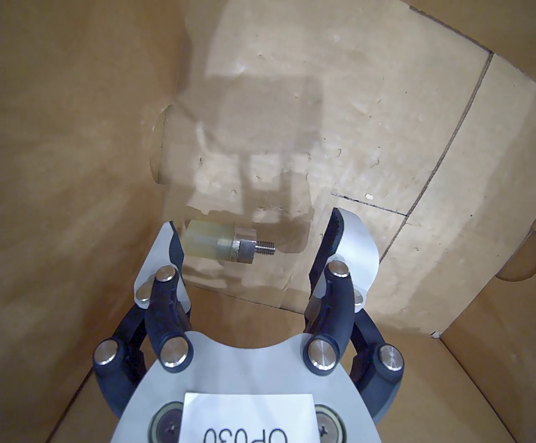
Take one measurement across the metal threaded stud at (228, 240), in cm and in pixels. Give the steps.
Physical span ~ 2.5 cm
Edge pixels: (226, 261), (231, 225)
Span in the image = sqrt((231 - 226)**2 + (261 - 225)**2) = 36 px
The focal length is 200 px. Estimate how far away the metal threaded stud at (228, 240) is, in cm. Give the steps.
Distance = focal length * physical span / span in the image = 200 * 2.5 / 36 = 13.9 cm
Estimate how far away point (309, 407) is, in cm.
4.9
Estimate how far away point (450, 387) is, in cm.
15.6
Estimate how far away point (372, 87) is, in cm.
11.2
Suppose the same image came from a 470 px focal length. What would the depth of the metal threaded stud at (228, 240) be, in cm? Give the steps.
Distance = focal length * physical span / span in the image = 470 * 2.5 / 36 = 32.6 cm
